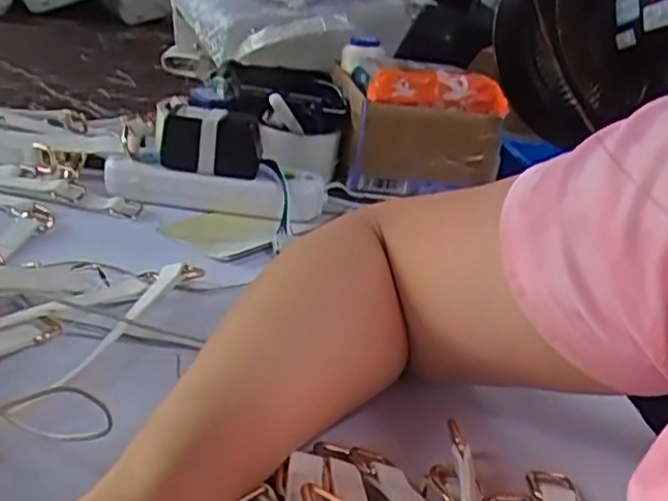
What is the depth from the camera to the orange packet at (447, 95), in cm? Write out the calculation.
Edges: (368, 84), (507, 101)
True size across the line of sight ≈ 12.8 cm
Size in the image = √((507 − 368)² + (101 − 84)²) = 140 px
Focal length ≈ 700 px
Depth = focal length × true size ÷ size in the image = 700 × 12.8 ÷ 140 = 64.0 cm
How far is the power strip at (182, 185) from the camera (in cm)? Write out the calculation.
Edges: (104, 174), (283, 202)
True size across the line of sight ≈ 14.4 cm
Size in the image = √((283 − 104)² + (202 − 174)²) = 181 px
Depth = focal length × true size ÷ size in the image = 700 × 14.4 ÷ 181 = 55.7 cm
